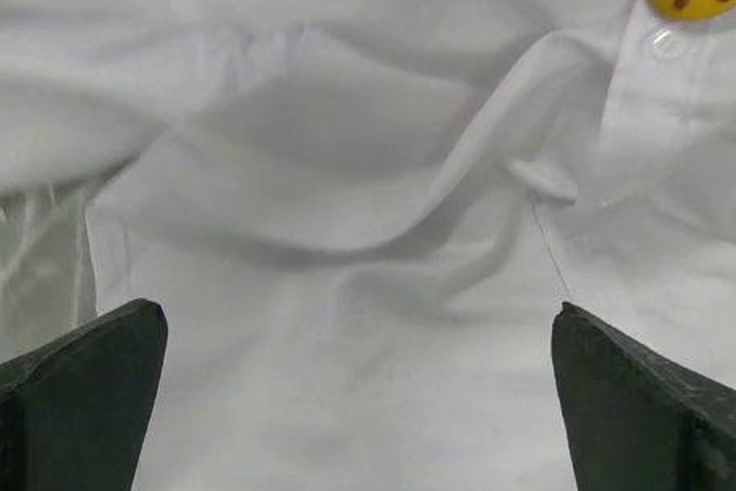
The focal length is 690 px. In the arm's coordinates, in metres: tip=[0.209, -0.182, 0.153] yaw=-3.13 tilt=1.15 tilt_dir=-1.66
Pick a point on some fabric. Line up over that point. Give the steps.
Fabric: pixel (383, 165)
Going straight down, the gripper lands at: (290, 356)
Error right in the image ≈ 0.036 m
Error up in the image ≈ 0.082 m
Image right, in the arm's axes = (cos(yaw), sin(yaw)) = (cos(-3.13), sin(-3.13)) = (-1.000, -0.012)
Image up, in the arm's axes = (-sin(yaw), cos(yaw)) = (0.012, -1.000)
Move = error right · image right + error up · image up = 0.036 · (-1.000, -0.012) + 0.082 · (0.012, -1.000) = (-0.035, -0.082) m
New position = tip + move = (0.209, -0.182) + (-0.035, -0.082) = (0.174, -0.264) m
Distance to move = √((-0.035)² + (-0.082)²) = 0.089 m
Already lined up (within 0.02 m)? 0.089 ≥ 0.02, so no
